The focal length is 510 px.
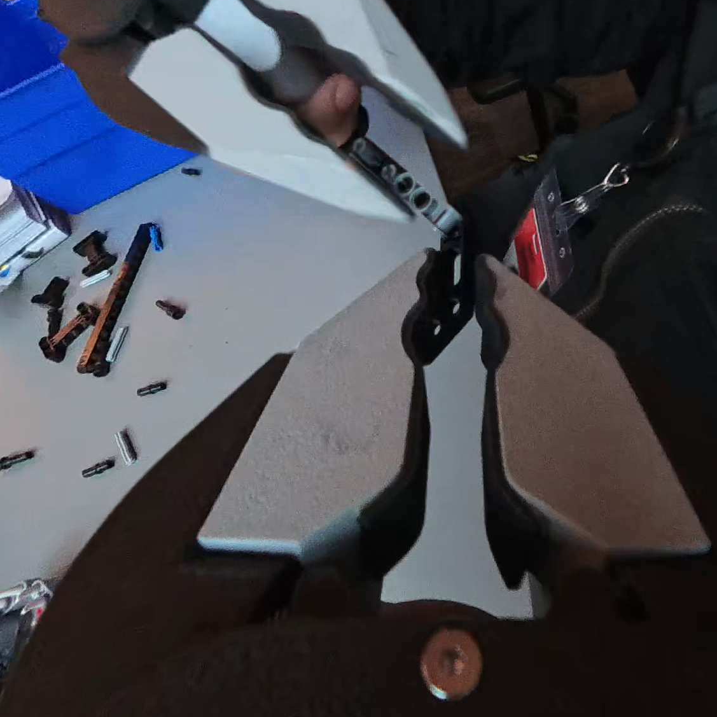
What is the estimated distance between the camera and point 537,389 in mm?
84

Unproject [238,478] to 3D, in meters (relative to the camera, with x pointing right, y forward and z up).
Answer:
(-0.016, 0.079, -0.016)

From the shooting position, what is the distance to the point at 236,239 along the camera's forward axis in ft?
1.21

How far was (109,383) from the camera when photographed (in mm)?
360

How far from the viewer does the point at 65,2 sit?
0.17 metres

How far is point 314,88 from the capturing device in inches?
7.69

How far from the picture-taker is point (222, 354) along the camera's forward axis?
327mm

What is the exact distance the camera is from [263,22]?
0.17 meters

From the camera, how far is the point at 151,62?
16.4 centimetres

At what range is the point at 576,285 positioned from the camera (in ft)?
0.75
